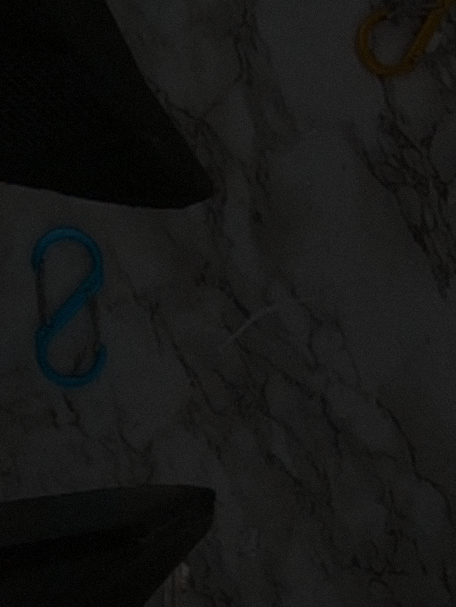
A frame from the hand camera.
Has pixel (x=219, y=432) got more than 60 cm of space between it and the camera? no
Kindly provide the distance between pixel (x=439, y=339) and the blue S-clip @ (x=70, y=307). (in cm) 13.6 cm
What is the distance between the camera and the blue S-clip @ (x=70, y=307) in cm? 28.9 cm
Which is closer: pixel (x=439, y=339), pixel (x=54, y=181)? pixel (x=54, y=181)
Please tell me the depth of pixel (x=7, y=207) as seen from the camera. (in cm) 28.9 cm
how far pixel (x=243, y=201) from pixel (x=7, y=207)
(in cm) 7.7 cm
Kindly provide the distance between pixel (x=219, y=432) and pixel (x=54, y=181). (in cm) 19.0 cm
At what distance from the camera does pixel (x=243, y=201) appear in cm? 30.5 cm
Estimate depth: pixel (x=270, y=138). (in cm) 30.5 cm
